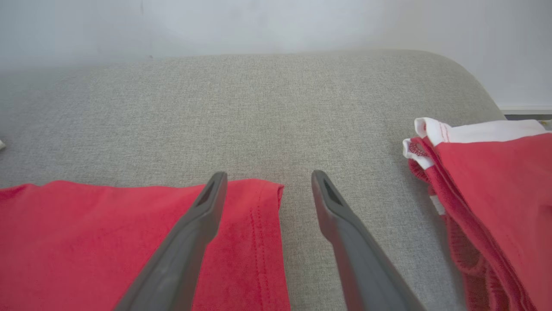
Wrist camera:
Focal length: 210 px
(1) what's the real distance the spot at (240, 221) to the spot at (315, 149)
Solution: Somewhere around 9 centimeters.
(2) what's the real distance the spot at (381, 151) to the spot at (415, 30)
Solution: Somewhere around 36 centimeters.
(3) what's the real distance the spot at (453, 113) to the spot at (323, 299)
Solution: Somewhere around 24 centimeters.
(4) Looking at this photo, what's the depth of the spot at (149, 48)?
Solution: I'd say 39 centimeters.
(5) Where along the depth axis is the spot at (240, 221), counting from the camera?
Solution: It's about 14 centimeters away.
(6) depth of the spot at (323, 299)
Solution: I'd estimate 14 centimeters.
